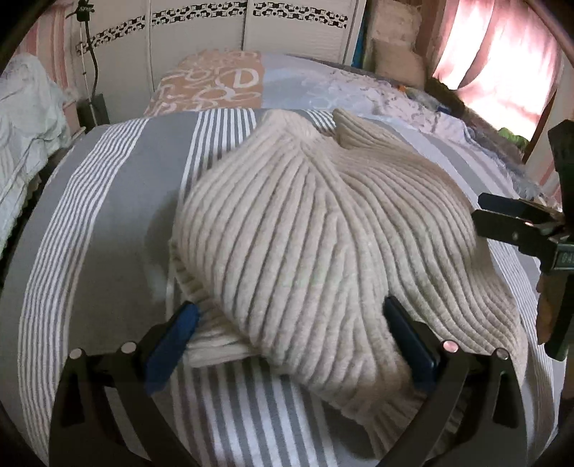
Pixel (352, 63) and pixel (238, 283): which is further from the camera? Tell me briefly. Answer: pixel (352, 63)
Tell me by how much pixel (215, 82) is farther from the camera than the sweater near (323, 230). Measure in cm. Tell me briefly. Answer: About 74.9 centimeters.
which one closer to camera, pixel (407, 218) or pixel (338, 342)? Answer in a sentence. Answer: It looks like pixel (338, 342) is nearer.
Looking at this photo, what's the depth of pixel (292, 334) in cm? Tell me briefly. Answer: About 7.9 centimeters.
